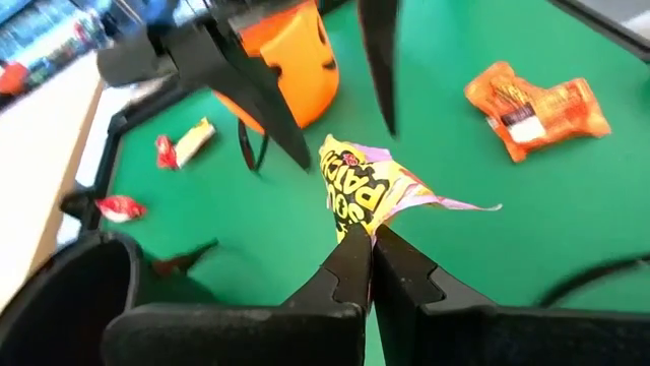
Q1. The red packet located at (x=120, y=208) sits toward which compass direction, west or east, if this photo was taken with the camera level and looking south?
A1. east

Q2. If this image were a map with north pointing down, which of the orange packet located at (x=538, y=116) or the yellow candy packet located at (x=376, y=188) would lie further north?
A2. the yellow candy packet

Q3. Which side of the yellow candy packet located at (x=376, y=188), right or left as the camera sees it, would you poke so that it slides farther from the red packet located at (x=120, y=208)?
A3. left

Q4. If the image were flipped horizontally, which would be further left, the orange packet located at (x=538, y=116) or the yellow candy packet located at (x=376, y=188)?
A4. the orange packet

Q5. If the two were slid sideways, each keeping its distance from the camera, until they overlapped in the picture, which of the orange packet located at (x=538, y=116) or the red packet located at (x=120, y=208) would be partly hidden?
A5. the red packet

Q6. If a horizontal line swept down the image from its top edge, which would it touch first, the orange packet located at (x=538, y=116) or the red packet located at (x=120, y=208)?
A6. the orange packet

